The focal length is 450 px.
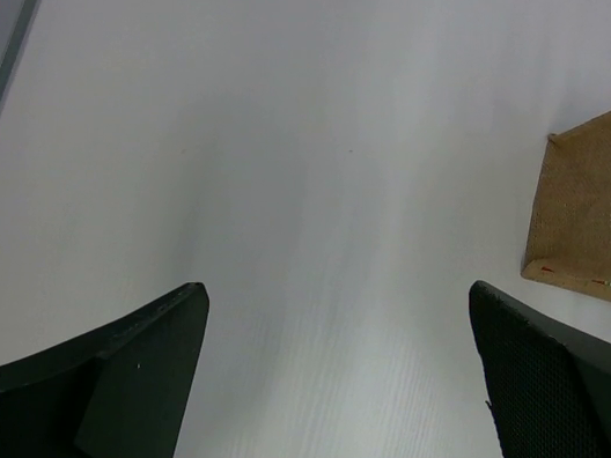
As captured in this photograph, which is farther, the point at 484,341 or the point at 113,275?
the point at 113,275

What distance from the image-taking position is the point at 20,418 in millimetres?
67

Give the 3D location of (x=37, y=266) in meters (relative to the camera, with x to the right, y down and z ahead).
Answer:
(-0.196, 0.028, 0.340)

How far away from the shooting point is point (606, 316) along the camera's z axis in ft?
1.31

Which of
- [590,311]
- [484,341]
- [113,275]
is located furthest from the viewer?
[590,311]

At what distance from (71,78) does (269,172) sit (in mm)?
169

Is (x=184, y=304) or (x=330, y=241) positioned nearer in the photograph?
(x=184, y=304)

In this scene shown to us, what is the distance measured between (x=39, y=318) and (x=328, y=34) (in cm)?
32.2

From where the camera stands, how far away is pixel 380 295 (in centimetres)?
37.1

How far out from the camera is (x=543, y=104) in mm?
415

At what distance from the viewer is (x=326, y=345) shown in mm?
361

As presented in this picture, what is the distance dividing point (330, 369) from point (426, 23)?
31.7 centimetres

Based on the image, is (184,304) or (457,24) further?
(457,24)

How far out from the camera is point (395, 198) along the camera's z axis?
384 mm

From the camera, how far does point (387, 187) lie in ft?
1.26

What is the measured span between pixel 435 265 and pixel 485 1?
25.7 centimetres

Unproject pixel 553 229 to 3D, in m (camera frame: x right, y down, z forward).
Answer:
(0.214, 0.001, 0.375)

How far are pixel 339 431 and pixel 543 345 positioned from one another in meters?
0.30

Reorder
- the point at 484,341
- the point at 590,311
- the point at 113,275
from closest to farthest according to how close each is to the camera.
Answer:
the point at 484,341 < the point at 113,275 < the point at 590,311

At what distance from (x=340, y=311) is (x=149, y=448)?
26.6cm

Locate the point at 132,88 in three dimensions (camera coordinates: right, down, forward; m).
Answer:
(-0.136, -0.111, 0.365)

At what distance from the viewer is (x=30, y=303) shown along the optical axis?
33.6cm

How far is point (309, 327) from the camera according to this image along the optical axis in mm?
361
